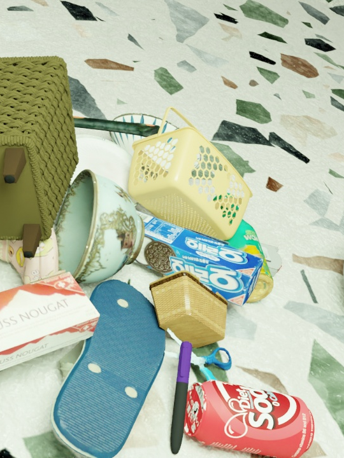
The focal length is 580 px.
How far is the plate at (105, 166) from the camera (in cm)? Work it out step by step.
Edges: (78, 155), (130, 166)
Physical span ≈ 8.5 cm
Span in the image = sqrt((130 - 78)^2 + (166 - 155)^2) = 53 px
Distance from the camera = focal length * physical span / span in the image = 580 * 8.5 / 53 = 93.0 cm
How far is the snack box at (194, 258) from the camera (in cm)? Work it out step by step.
Edges: (140, 214), (262, 265)
Physical span ≈ 19.6 cm
Span in the image = sqrt((262 - 140)^2 + (265 - 214)^2) = 132 px
Distance from the camera = focal length * physical span / span in the image = 580 * 19.6 / 132 = 86.1 cm
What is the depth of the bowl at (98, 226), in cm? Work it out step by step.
Edges: (88, 169), (88, 283)
Physical span ≈ 15.8 cm
Span in the image = 283 - 169 = 114 px
Distance from the camera = focal length * physical span / span in the image = 580 * 15.8 / 114 = 80.4 cm
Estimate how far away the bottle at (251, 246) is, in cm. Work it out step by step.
Edges: (241, 219), (267, 295)
Physical span ≈ 13.1 cm
Span in the image = sqrt((267 - 241)^2 + (295 - 219)^2) = 80 px
Distance from the camera = focal length * physical span / span in the image = 580 * 13.1 / 80 = 95.0 cm
